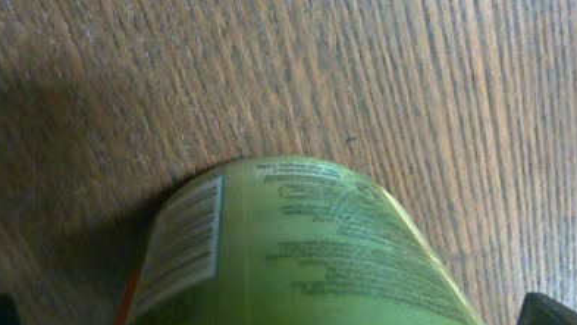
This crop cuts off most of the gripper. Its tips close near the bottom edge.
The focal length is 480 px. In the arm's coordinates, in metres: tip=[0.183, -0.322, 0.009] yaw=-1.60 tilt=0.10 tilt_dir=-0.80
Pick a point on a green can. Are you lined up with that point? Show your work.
Green can: pixel (295, 306)
Spot straight below the gripper: (267, 260)
Offset right in the image ≈ 0.001 m
Offset up in the image ≈ 0.029 m (measured parallel to the ground, though from here the point appears below the landing spot)
Image right, in the arm's axes = (cos(yaw), sin(yaw)) = (cos(-1.60), sin(-1.60)) = (-0.029, -1.000)
Image up, in the arm's axes = (-sin(yaw), cos(yaw)) = (1.000, -0.029)
Move = offset right × image right + offset up × image up = 0.001 × (-0.029, -1.000) + 0.029 × (1.000, -0.029) = (0.029, -0.002) m
New position = tip + move = (0.183, -0.322) + (0.029, -0.002) = (0.212, -0.324) m
Length of the move = √(0.029² + (-0.002)²) = 0.029 m
Lined up (within 0.02 m)? 0.029 ≥ 0.02, so no
